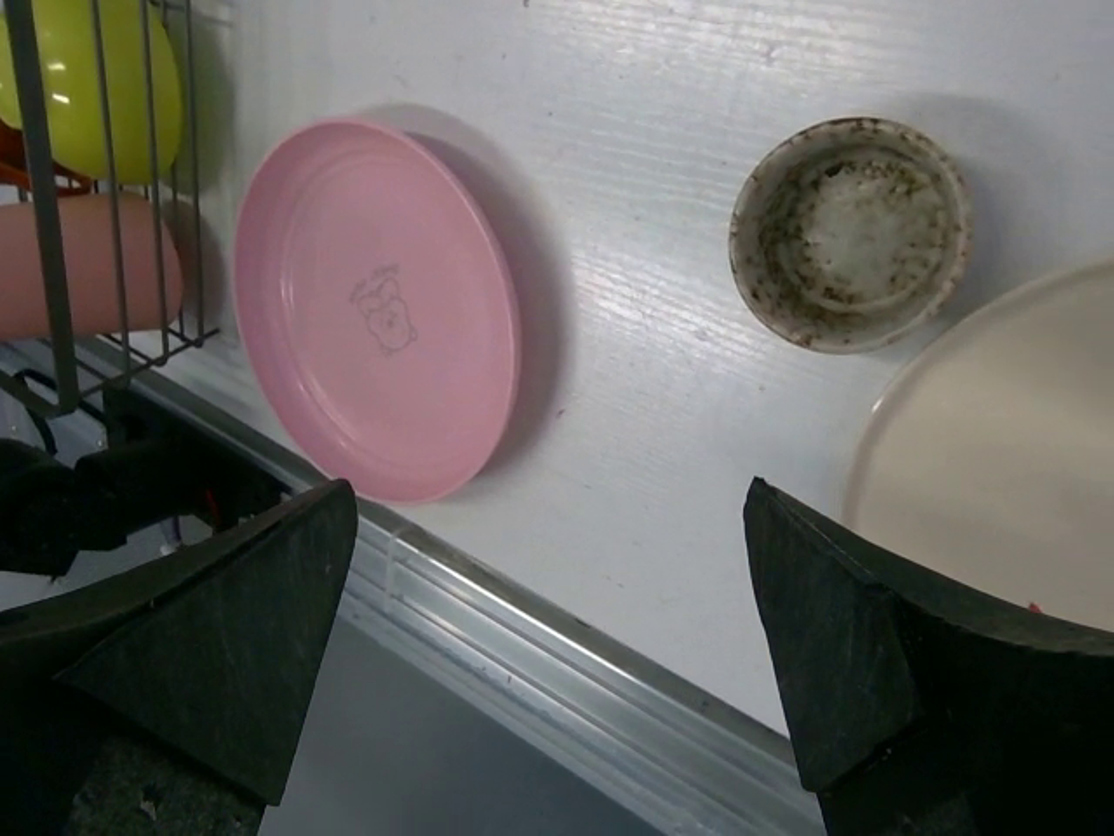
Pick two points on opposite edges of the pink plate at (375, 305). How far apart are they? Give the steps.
Actual span ≈ 19.6 cm
Edge pixels: (297, 132), (457, 488)
Span in pixels = √((457 − 297)² + (488 − 132)²) = 390 px
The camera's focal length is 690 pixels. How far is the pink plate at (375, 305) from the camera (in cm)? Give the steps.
Distance = focal length × actual span / span in pixels = 690 × 19.6 / 390 = 34.7 cm
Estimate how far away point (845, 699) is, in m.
0.093
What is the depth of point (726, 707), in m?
0.337
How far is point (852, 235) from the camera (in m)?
0.242
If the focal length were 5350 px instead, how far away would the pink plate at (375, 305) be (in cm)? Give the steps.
Distance = focal length × actual span / span in pixels = 5350 × 19.6 / 390 = 268.9 cm
